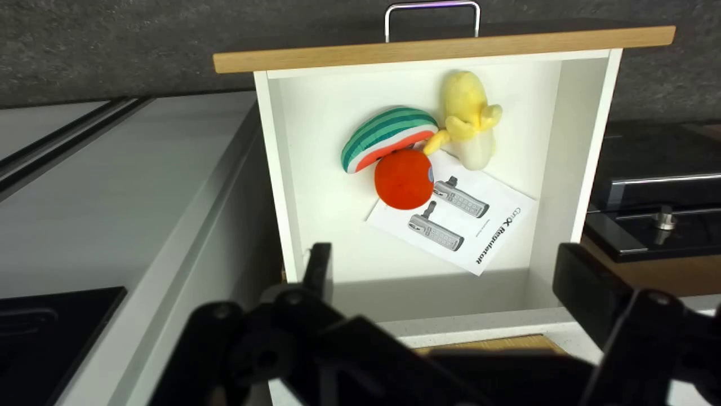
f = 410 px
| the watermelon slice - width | 49 millimetres |
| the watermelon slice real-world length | 125 millimetres |
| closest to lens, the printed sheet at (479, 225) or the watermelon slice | The watermelon slice |
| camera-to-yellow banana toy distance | 505 millimetres |
